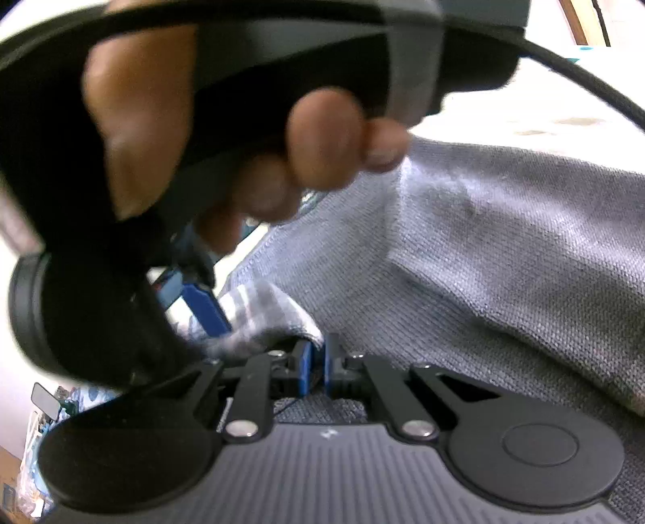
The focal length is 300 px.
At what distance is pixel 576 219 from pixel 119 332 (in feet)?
0.61

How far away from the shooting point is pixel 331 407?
0.14 metres

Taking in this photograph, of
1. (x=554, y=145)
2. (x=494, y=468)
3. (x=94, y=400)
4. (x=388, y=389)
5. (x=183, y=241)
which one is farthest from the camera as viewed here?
(x=94, y=400)

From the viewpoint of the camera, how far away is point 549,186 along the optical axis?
127mm

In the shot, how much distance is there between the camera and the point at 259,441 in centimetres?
5.7

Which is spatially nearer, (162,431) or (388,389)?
(162,431)

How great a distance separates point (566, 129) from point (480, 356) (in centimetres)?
21.7

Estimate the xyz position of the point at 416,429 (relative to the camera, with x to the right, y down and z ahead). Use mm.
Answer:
(20, 37, 61)

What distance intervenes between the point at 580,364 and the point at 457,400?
0.05 meters

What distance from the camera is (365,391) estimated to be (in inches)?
3.68

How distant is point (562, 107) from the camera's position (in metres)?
0.20

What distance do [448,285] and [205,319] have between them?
5.51 inches

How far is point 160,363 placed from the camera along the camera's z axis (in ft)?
0.32

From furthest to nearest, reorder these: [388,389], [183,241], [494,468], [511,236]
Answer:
[183,241] → [511,236] → [388,389] → [494,468]

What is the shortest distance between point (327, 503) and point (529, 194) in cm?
16.1

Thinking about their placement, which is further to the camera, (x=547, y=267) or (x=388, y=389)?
(x=547, y=267)

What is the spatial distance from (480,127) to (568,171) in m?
0.17

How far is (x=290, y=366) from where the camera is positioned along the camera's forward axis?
0.11m

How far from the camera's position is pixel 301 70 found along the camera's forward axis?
0.187ft

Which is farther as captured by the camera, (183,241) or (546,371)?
(183,241)

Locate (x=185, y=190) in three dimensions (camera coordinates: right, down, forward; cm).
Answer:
(-3.8, -2.1, 7.0)

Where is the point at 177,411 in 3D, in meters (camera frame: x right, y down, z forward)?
(-0.039, 0.035, 0.062)

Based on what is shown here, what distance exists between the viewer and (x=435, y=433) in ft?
0.19
